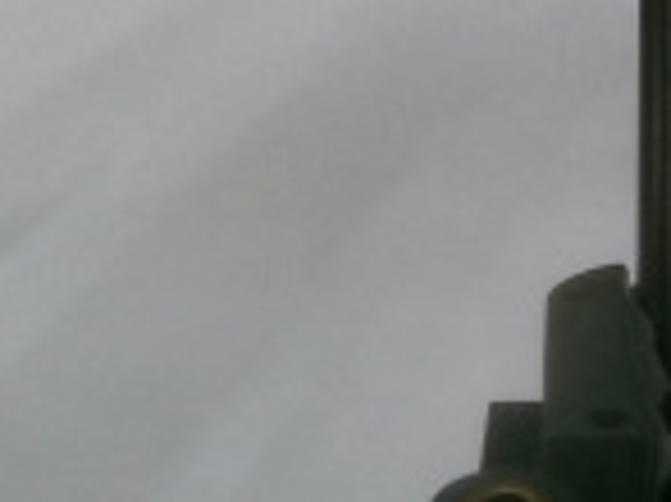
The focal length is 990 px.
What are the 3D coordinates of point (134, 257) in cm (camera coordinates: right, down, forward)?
(-4.5, 0.2, 24.7)

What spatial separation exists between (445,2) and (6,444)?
8.29 inches

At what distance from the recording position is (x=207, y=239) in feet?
0.827

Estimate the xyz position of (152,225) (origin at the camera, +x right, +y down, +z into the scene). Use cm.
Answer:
(-4.2, -0.6, 25.7)

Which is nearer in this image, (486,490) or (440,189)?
(486,490)

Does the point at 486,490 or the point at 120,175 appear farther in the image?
the point at 120,175

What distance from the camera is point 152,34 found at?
331 millimetres

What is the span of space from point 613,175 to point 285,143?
0.090m

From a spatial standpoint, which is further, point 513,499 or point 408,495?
point 408,495

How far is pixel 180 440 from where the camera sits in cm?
20.4

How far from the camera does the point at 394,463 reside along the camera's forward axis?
195 millimetres

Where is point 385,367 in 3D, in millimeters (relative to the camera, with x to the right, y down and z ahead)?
(11, 25, 216)

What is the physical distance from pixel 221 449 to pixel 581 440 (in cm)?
13.5

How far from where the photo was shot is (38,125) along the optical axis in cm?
29.3

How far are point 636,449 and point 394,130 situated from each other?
217 millimetres

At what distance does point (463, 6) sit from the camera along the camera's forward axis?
34.3 centimetres

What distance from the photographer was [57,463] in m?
0.202

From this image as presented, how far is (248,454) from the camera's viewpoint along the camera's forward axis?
200 mm

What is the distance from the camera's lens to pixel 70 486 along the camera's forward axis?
19.7 cm

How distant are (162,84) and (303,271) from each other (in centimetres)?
9.4

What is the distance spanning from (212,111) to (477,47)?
87 mm

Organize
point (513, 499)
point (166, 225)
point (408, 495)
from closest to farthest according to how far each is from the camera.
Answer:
1. point (513, 499)
2. point (408, 495)
3. point (166, 225)

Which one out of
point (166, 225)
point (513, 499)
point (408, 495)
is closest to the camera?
point (513, 499)
